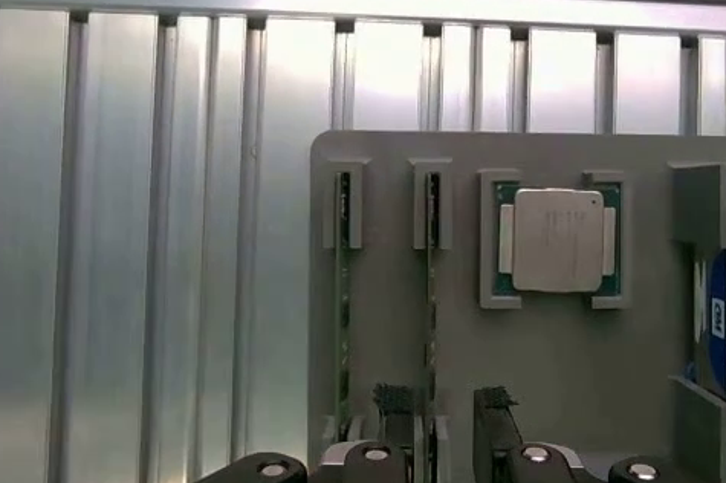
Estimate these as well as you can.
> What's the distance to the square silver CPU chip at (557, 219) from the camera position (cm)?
Its depth is about 25.2 centimetres.
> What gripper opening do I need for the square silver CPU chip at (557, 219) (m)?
Roughly 0.038 metres.
